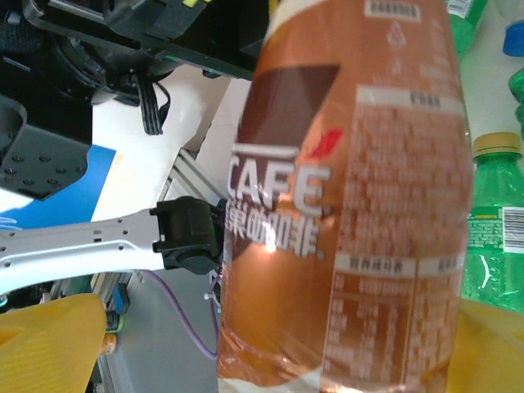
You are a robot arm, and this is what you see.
Suppose a toy car drives from the green bottle near (x=494, y=274) straight to the photo's left side. Does it have to cross the middle of the photo?

Yes.

Where, right or left, would the blue cap near (x=510, y=44) be in a left-right mirrored copy of the picture?

Left.

